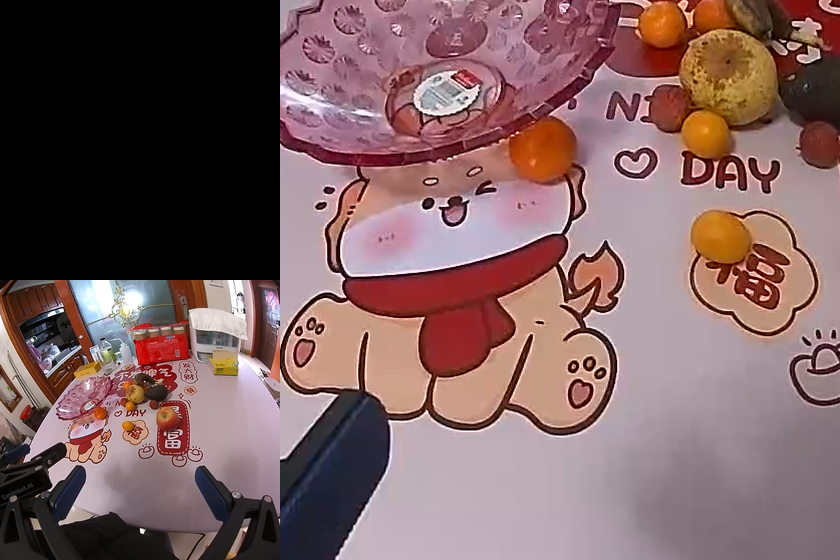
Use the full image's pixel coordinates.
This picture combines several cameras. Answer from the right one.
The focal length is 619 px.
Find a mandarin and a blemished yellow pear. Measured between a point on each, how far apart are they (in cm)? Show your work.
Mandarin: at (542, 150), depth ≈ 39.8 cm
Blemished yellow pear: at (727, 77), depth ≈ 41.4 cm
Gap across the image ≈ 13.5 cm
Depth gap = 41.4 − 39.8 = 1.6 cm
Total distance = √(gap across the image² + depth gap²) = √(13.5² + 1.6²) = 13.6 cm
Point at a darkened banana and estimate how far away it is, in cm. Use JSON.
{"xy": [752, 4], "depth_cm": 42.4}
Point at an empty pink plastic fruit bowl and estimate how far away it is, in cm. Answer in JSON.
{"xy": [434, 49], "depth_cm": 50.2}
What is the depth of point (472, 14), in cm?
50.6
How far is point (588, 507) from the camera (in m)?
0.292
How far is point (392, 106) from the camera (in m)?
0.461
